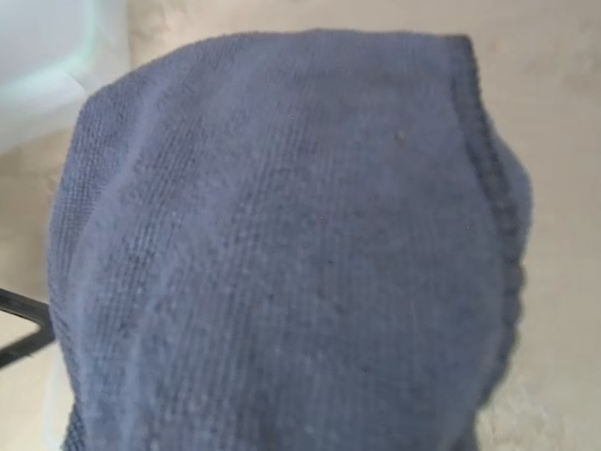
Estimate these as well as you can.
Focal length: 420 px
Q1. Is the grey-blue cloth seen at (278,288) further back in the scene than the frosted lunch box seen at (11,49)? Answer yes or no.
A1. no

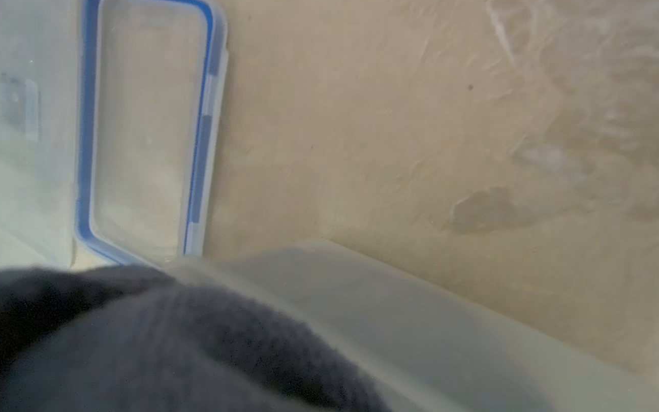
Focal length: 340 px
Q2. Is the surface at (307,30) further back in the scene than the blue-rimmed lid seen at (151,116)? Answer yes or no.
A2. no

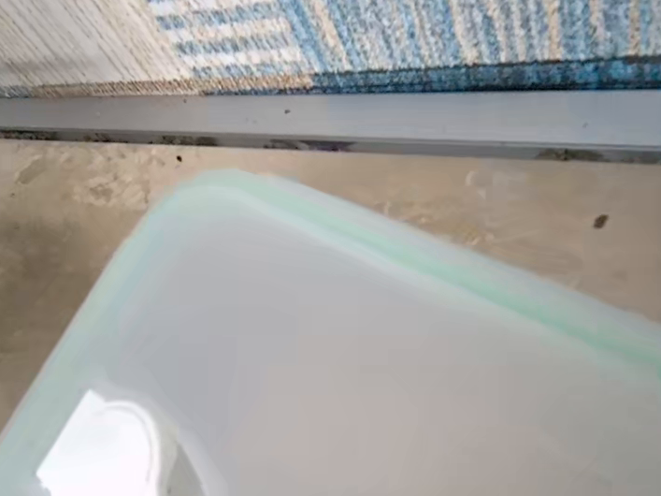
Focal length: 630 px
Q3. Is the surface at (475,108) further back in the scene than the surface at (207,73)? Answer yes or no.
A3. no

